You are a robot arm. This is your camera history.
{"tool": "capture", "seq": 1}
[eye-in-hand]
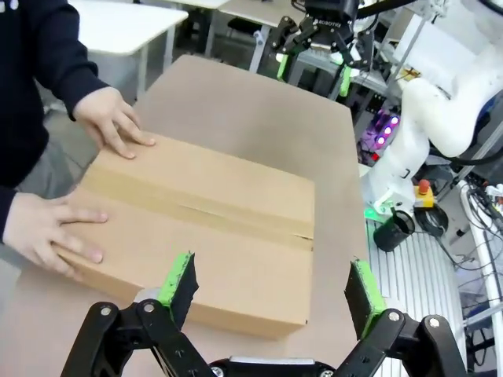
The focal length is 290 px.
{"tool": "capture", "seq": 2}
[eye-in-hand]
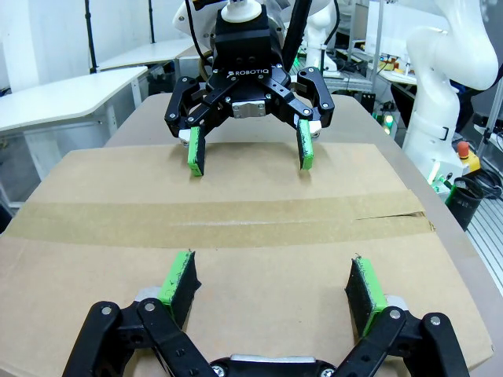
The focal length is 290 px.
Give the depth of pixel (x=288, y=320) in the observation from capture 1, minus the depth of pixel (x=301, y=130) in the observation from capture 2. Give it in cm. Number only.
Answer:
9.2
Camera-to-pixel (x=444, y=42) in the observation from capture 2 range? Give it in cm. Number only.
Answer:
44.0
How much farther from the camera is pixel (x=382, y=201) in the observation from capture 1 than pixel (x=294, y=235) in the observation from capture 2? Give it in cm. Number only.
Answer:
59.2
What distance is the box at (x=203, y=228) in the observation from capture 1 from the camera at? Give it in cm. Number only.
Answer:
37.4
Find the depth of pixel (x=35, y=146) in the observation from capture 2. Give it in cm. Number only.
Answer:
124.9
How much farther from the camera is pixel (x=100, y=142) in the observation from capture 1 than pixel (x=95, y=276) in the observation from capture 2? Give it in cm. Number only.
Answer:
26.9
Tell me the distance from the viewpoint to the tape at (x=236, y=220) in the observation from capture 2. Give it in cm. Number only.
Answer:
19.9
